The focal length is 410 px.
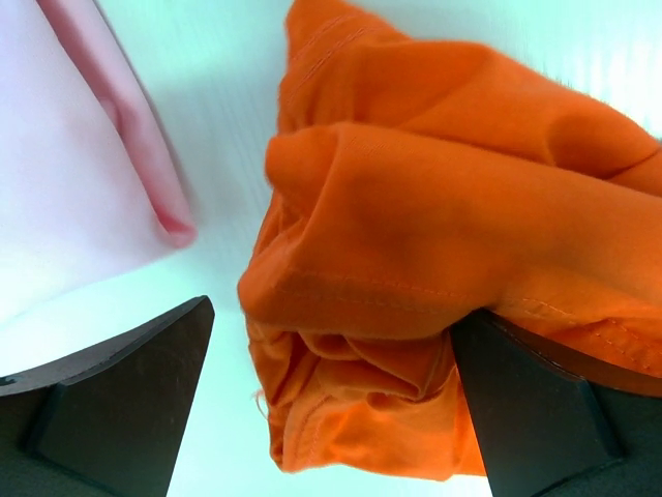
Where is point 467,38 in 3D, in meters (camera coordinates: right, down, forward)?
(0.041, -0.066, 0.123)

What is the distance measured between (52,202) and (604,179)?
0.195m

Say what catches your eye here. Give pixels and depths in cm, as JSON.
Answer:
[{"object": "crumpled orange cloth", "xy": [415, 208], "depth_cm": 10.0}]

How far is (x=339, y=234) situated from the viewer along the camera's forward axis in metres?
0.103

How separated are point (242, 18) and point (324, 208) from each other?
0.279 feet

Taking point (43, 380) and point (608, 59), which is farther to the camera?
point (608, 59)

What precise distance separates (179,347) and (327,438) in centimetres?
6.7

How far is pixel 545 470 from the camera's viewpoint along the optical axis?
0.081m

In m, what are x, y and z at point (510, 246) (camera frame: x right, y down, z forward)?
(0.044, -0.002, 0.101)

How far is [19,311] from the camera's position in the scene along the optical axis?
19.3cm

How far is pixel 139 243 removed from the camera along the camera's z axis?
0.160 metres

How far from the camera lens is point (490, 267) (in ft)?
0.343

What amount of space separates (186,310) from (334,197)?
0.061m

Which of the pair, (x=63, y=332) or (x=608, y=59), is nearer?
(x=608, y=59)

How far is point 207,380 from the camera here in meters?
0.226

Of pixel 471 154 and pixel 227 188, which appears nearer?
pixel 471 154

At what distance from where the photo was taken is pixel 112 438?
8.3cm

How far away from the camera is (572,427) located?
7.2 centimetres
